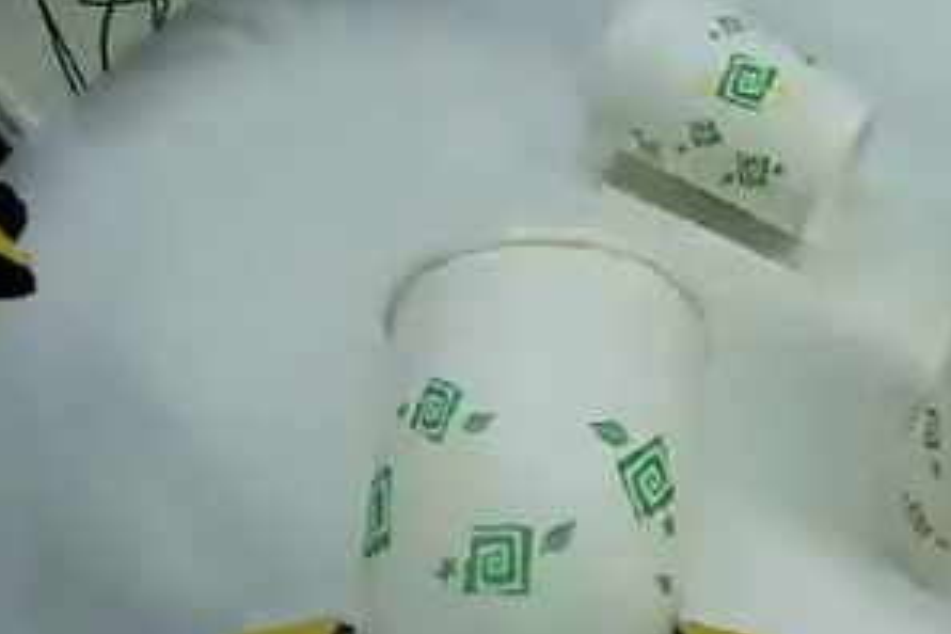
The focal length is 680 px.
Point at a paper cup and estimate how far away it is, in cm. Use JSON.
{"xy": [539, 443], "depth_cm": 9.6}
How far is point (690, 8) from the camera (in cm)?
20.3
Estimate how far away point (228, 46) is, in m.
0.390
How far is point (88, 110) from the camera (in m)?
0.390
